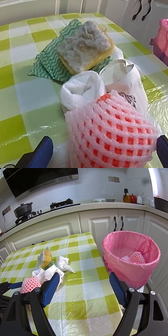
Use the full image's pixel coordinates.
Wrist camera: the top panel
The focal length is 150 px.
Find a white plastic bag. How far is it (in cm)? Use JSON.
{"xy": [130, 82], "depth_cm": 16.9}
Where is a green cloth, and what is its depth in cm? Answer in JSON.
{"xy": [50, 63], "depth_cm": 21.5}
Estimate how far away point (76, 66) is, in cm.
17.0
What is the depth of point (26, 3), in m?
0.339
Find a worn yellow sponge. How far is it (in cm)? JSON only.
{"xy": [85, 50], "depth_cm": 16.8}
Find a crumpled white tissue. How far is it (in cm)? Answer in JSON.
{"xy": [81, 90], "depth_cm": 16.2}
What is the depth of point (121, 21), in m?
0.599
